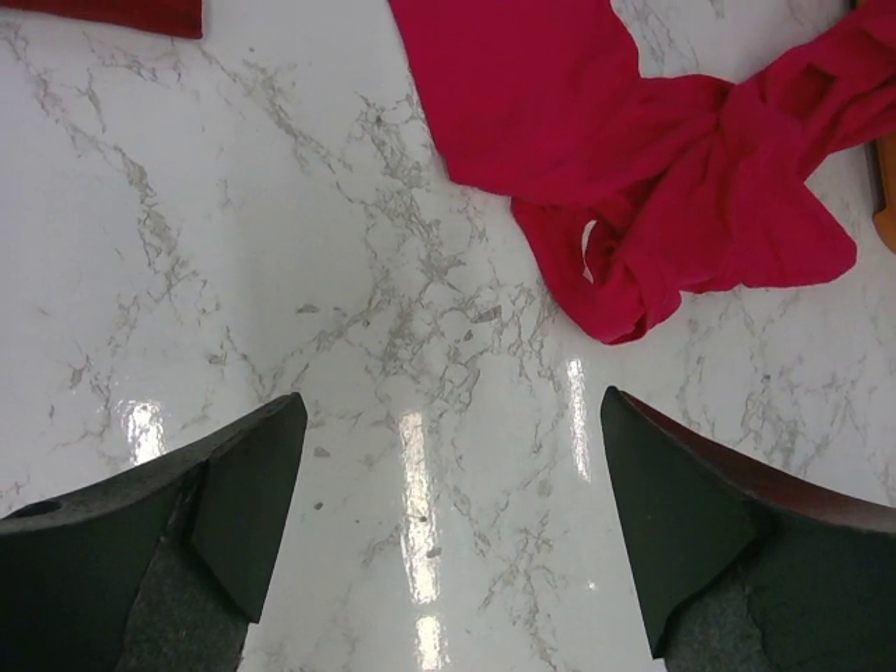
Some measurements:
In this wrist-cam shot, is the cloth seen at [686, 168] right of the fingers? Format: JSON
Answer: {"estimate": true}
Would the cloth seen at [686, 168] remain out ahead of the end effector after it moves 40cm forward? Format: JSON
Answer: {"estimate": false}
